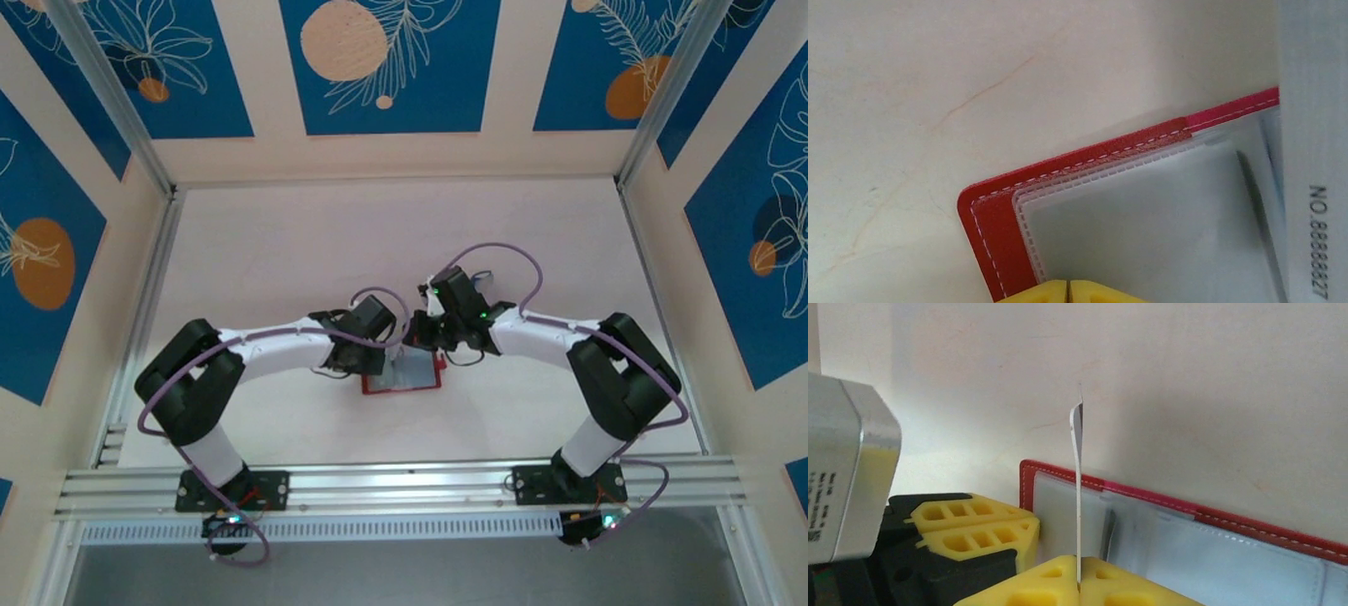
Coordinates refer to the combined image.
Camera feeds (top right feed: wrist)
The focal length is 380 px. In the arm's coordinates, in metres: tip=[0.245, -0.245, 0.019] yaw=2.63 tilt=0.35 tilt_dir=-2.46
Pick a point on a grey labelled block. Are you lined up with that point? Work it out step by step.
Grey labelled block: at (1325, 119)
Spot straight below the gripper: (1067, 292)
Error right in the image ≈ 0.038 m
Error up in the image ≈ 0.044 m
Image right, in the arm's axes = (cos(yaw), sin(yaw)) = (cos(2.63), sin(2.63)) = (-0.872, 0.490)
Image up, in the arm's axes = (-sin(yaw), cos(yaw)) = (-0.490, -0.872)
Move = error right · image right + error up · image up = 0.038 · (-0.872, 0.490) + 0.044 · (-0.490, -0.872) = (-0.055, -0.020) m
Target = tip + move = (0.245, -0.245) + (-0.055, -0.020) = (0.190, -0.265) m
Length of the move = √((-0.055)² + (-0.020)²) = 0.059 m
Lined up (within 0.02 m)? 0.059 ≥ 0.02, so no
